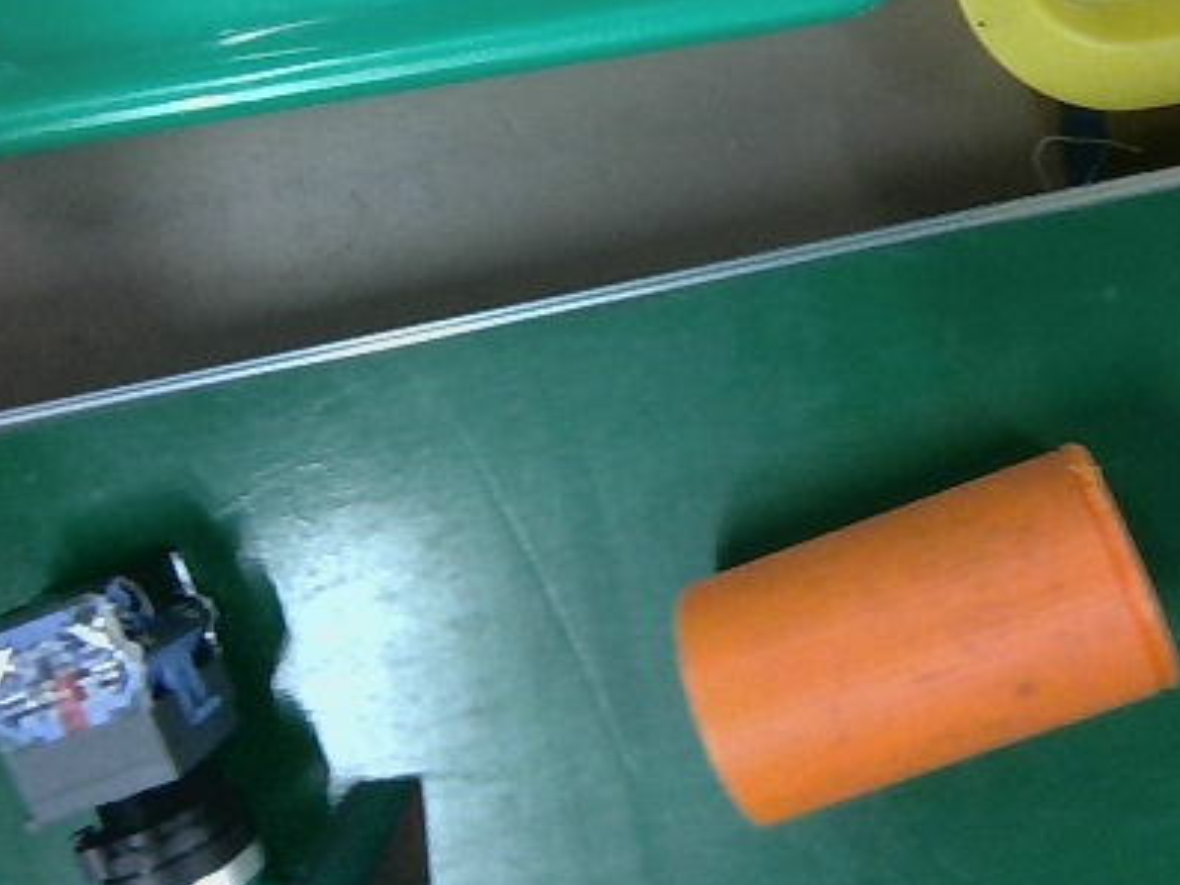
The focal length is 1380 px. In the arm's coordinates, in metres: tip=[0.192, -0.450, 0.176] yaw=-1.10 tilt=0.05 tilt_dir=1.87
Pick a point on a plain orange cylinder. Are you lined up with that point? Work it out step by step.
Plain orange cylinder: pixel (964, 622)
Going straight down, the gripper lands at: (830, 578)
Gap right in the image ≈ 0.022 m
Gap up in the image ≈ -0.006 m
Image right, in the arm's axes = (cos(yaw), sin(yaw)) = (cos(-1.10), sin(-1.10)) = (0.454, -0.891)
Image up, in the arm's axes = (-sin(yaw), cos(yaw)) = (0.891, 0.454)
Move = gap right * image right + gap up * image up = 0.022 * (0.454, -0.891) + (-0.006) * (0.891, 0.454) = (0.005, -0.022) m
Target = tip + move = (0.192, -0.450) + (0.005, -0.022) = (0.197, -0.472) m
Distance to move = sqrt(0.005^2 + (-0.022)^2) = 0.023 m
Lined up (within 0.02 m)? 0.023 >= 0.02, so no
